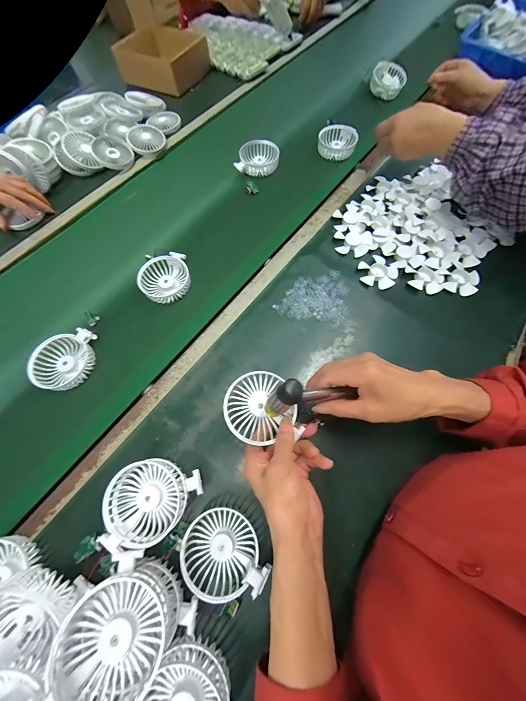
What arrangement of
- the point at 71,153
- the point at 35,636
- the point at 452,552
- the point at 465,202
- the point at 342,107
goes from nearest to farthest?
1. the point at 452,552
2. the point at 35,636
3. the point at 465,202
4. the point at 71,153
5. the point at 342,107

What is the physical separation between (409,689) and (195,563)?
0.733 feet

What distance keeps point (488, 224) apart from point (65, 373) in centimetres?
81.0

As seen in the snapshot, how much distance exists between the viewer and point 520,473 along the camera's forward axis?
0.797 feet

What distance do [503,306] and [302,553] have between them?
1.676ft

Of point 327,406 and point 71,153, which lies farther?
point 71,153

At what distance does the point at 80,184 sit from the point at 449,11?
1251 millimetres

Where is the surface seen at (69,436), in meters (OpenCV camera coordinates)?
(-0.399, 0.177, 0.516)

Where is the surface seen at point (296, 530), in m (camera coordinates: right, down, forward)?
(0.032, 0.167, 0.234)

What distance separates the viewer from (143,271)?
1.504 ft

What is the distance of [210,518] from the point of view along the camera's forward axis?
33.1 centimetres

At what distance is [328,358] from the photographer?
413 mm

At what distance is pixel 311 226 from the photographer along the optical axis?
0.523m

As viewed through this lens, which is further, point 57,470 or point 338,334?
point 57,470

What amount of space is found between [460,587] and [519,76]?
3.290 feet

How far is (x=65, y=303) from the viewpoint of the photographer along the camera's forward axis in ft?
1.827

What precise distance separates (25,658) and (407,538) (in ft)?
1.239

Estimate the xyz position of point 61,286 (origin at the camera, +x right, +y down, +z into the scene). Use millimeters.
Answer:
(-436, -139, 542)

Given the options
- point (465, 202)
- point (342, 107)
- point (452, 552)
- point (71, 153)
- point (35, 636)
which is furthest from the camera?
point (342, 107)

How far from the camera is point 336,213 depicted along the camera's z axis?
520 millimetres

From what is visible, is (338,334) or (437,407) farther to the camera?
(338,334)

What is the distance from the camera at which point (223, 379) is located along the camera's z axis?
39.4 centimetres

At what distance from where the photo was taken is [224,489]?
1.147 feet
